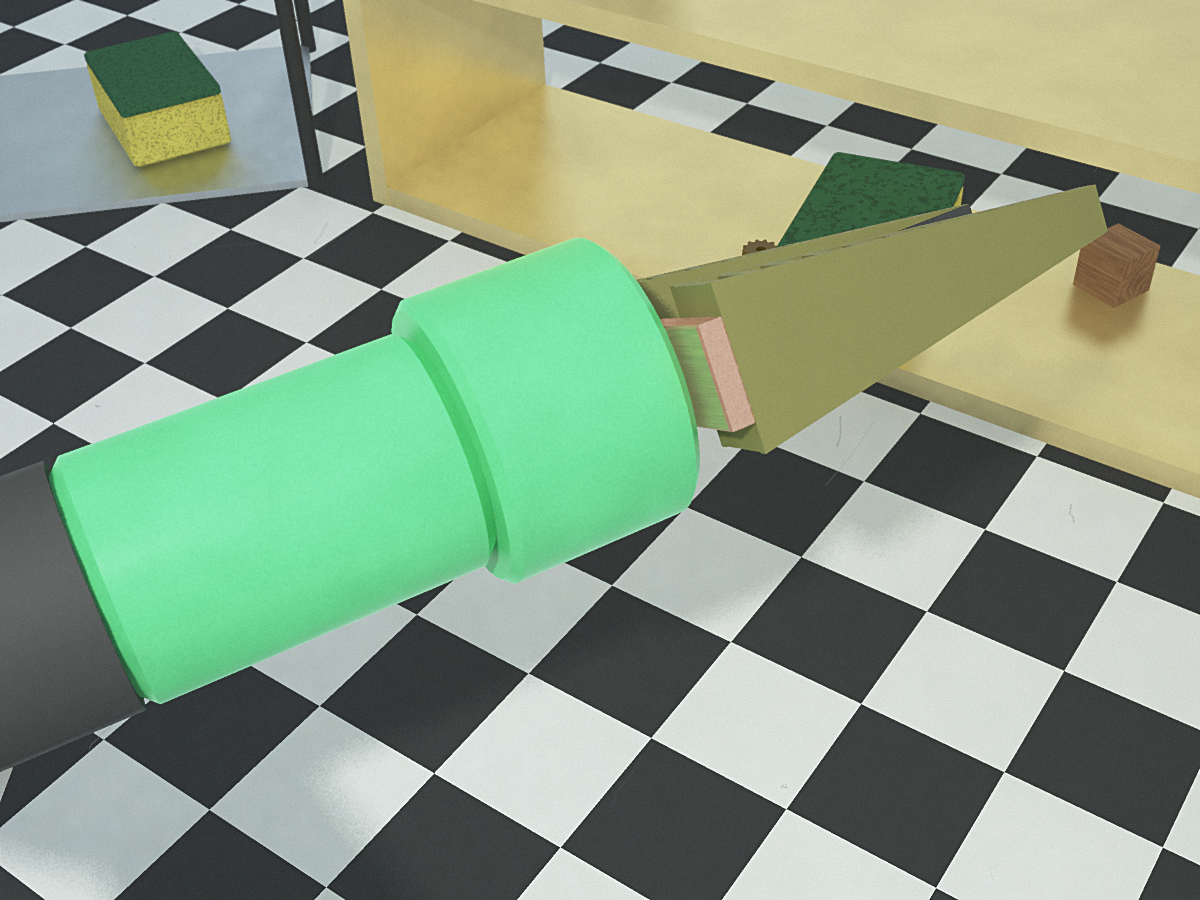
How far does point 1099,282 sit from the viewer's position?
74.9cm

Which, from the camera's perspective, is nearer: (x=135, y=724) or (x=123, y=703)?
(x=123, y=703)

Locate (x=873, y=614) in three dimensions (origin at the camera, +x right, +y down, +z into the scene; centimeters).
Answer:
(11.5, 6.9, 60.7)

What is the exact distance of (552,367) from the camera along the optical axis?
0.29 m

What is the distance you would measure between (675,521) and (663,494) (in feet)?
1.15

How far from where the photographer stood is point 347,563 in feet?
0.93

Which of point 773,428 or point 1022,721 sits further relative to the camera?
point 1022,721

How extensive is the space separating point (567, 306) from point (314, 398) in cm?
5.4

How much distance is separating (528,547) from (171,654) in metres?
0.07

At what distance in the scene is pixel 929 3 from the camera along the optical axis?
27.26 inches

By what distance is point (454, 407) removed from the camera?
11.40 inches

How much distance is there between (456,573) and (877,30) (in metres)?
0.46

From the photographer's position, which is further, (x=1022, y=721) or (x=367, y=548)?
(x=1022, y=721)

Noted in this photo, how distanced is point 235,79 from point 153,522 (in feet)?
2.63

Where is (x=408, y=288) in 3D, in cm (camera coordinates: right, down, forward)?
(-10.7, -9.0, 80.7)

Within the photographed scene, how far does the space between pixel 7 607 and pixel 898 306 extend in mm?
185

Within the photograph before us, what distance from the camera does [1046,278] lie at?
30.34 inches

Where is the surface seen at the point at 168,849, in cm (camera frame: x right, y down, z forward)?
(-15.8, 14.6, 52.9)

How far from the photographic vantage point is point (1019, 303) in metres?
0.75

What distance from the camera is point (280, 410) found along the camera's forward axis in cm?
28.4

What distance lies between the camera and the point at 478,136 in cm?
91.3
